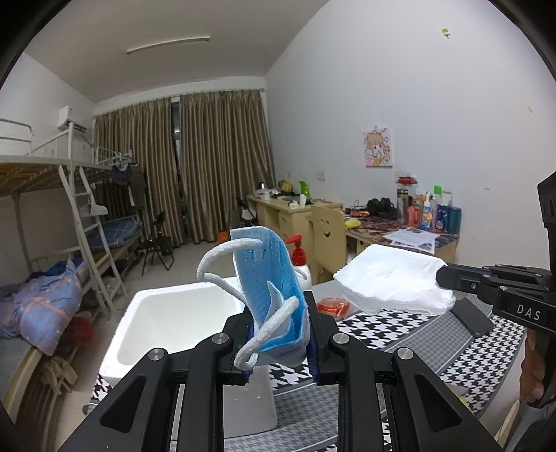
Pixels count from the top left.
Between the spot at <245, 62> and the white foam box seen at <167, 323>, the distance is 398 cm.
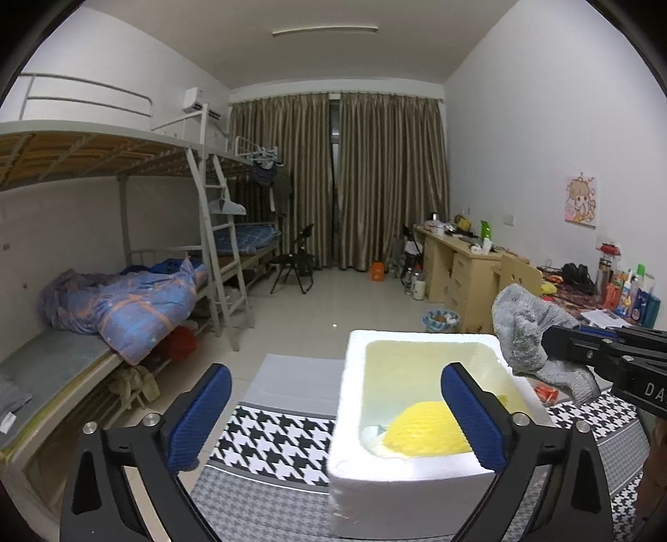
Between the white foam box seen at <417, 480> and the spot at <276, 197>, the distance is 348 cm.
